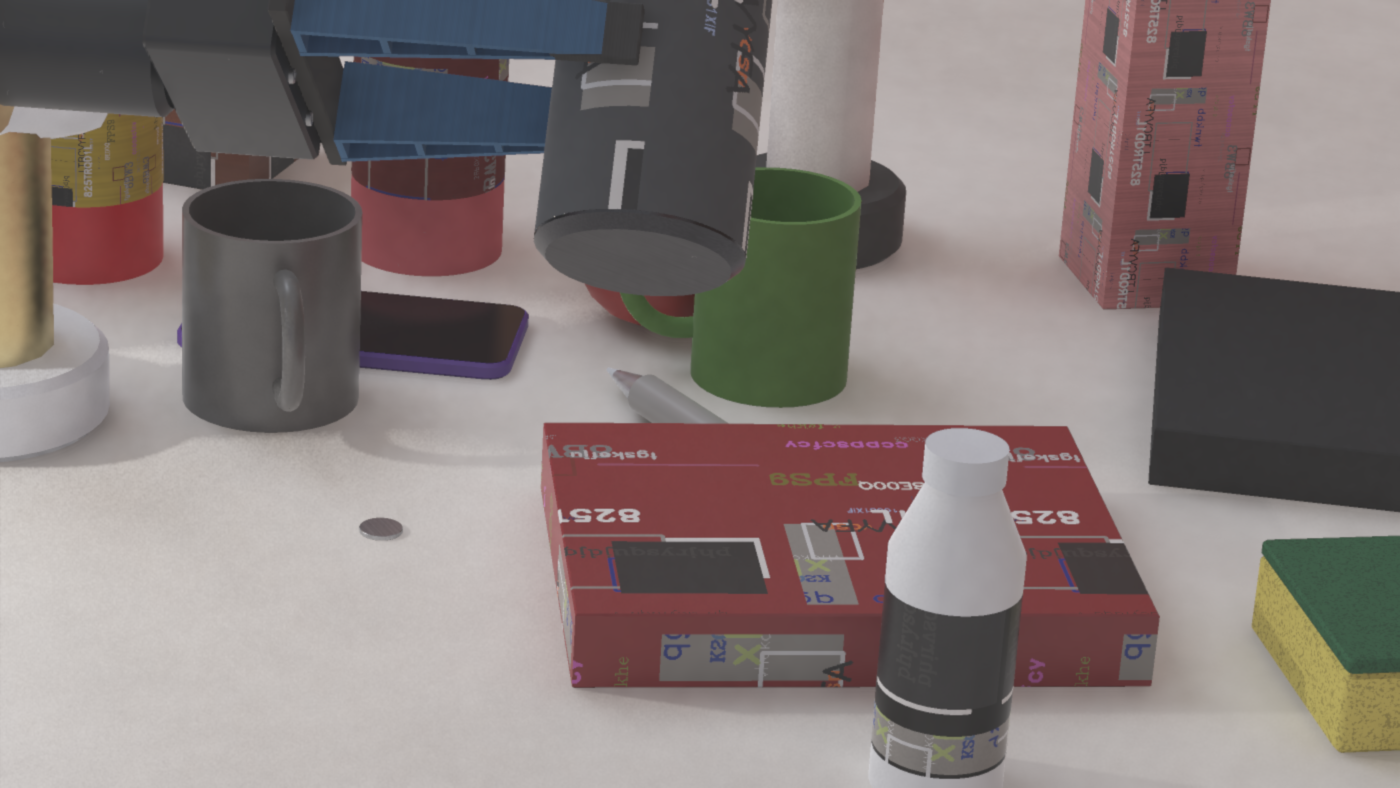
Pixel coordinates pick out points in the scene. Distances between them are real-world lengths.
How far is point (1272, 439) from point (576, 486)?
317mm

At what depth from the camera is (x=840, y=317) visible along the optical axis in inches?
64.50

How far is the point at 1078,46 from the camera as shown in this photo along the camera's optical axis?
84.84 inches

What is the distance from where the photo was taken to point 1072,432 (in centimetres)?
163.3

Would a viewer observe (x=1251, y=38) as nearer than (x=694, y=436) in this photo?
No

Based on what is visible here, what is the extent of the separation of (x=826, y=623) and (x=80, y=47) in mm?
409

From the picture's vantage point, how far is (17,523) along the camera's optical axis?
148.7 centimetres

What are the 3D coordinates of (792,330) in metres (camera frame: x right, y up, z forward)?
(0.042, 0.029, 1.625)

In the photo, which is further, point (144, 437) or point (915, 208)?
point (915, 208)

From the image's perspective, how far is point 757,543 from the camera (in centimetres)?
143.6

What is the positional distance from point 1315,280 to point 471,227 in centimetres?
43.1

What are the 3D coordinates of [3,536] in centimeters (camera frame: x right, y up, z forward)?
(-28.7, -5.9, 147.5)

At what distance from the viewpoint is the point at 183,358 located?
62.95 inches

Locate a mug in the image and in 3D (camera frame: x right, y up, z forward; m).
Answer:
(271,305), at (-0.186, 0.038, 1.559)

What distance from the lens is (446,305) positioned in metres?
1.707

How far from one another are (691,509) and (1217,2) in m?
0.428

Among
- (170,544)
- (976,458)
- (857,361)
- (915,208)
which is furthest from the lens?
(915,208)

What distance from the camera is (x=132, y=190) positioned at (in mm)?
1718

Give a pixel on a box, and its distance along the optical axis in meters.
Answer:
[806, 554], 1.429 meters
